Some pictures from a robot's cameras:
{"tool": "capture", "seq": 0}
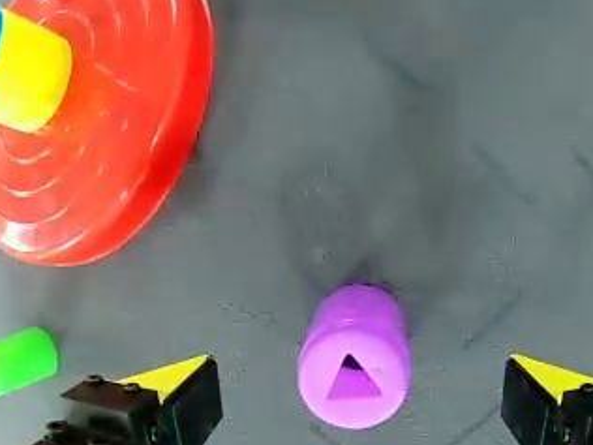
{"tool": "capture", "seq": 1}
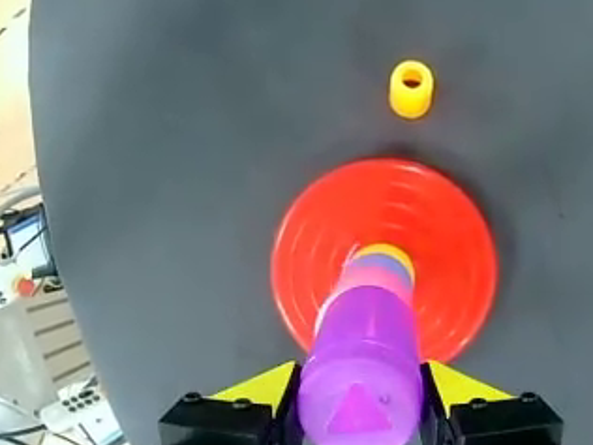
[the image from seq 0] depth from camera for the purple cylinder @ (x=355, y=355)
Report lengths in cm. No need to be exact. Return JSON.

{"estimate_cm": 10}

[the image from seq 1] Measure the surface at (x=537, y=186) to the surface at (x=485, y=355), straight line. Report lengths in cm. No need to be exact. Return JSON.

{"estimate_cm": 14}

